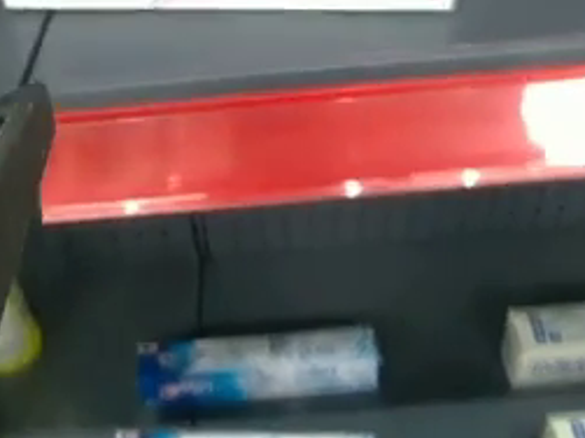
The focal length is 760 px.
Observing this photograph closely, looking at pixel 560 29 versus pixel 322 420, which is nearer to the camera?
pixel 560 29

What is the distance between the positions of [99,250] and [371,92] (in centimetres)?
56.6

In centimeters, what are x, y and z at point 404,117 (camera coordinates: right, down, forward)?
(4.1, -3.7, 27.7)

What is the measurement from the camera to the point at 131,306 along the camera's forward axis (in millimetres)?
742

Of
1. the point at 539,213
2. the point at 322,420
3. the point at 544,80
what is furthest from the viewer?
the point at 539,213

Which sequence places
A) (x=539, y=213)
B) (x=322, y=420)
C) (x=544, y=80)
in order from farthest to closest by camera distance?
(x=539, y=213) > (x=322, y=420) > (x=544, y=80)

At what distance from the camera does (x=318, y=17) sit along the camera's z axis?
29.9cm

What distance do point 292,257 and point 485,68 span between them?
539mm

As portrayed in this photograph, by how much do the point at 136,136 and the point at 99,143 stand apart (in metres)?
0.014

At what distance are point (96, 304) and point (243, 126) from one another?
51.1 cm

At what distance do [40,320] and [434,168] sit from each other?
54.9 cm

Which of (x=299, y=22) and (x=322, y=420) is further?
(x=322, y=420)

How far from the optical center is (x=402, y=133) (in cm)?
28.0

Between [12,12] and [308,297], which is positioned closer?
[12,12]

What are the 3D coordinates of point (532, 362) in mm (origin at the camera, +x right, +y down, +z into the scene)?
(199, 118, 644)

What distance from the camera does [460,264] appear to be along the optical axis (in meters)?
0.778

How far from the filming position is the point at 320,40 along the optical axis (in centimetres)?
28.5

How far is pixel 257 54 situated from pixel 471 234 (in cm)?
56.6

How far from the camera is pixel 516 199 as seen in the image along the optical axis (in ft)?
2.612

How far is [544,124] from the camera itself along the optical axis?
28.2 cm

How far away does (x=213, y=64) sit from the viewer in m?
0.277

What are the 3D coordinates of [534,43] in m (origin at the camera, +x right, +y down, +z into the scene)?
(0.088, -0.064, 0.274)

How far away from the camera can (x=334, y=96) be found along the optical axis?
27.3cm
